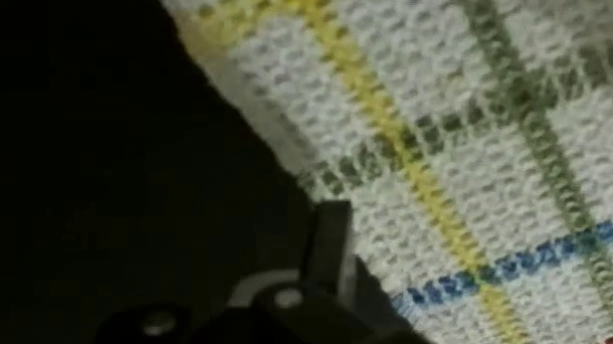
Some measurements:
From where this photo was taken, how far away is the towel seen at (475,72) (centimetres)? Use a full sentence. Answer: From where the picture was taken, the towel seen at (475,72) is about 14.4 cm away.
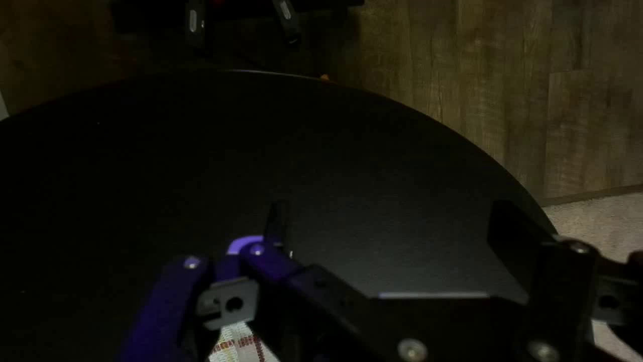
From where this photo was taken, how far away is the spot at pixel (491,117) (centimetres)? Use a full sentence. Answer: From where the picture was taken, the spot at pixel (491,117) is about 113.0 cm away.
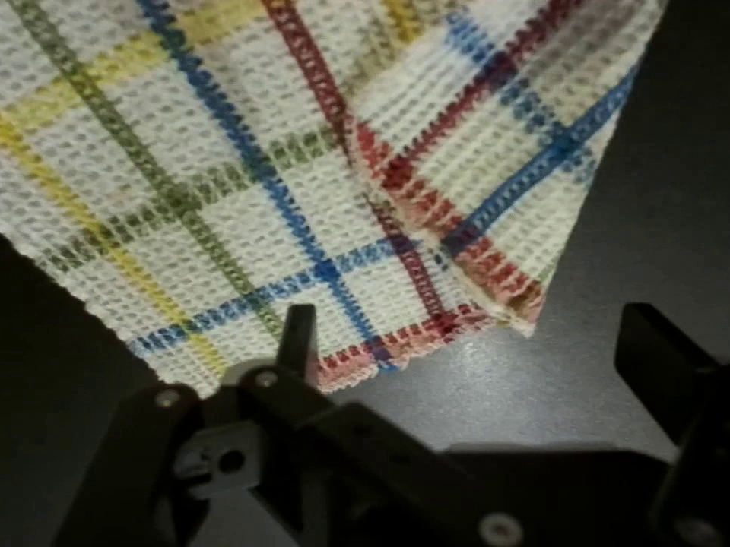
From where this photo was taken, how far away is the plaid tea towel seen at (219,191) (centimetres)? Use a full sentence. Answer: From where the picture was taken, the plaid tea towel seen at (219,191) is about 16.9 cm away.
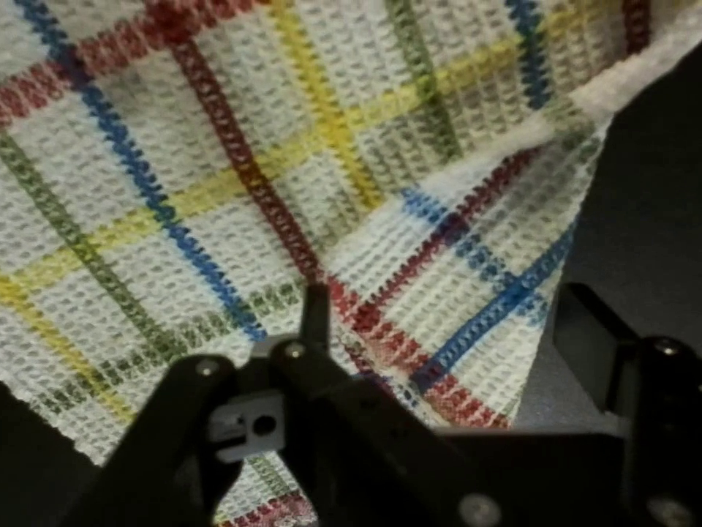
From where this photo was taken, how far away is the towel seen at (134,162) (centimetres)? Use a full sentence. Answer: From where the picture was taken, the towel seen at (134,162) is about 14.0 cm away.
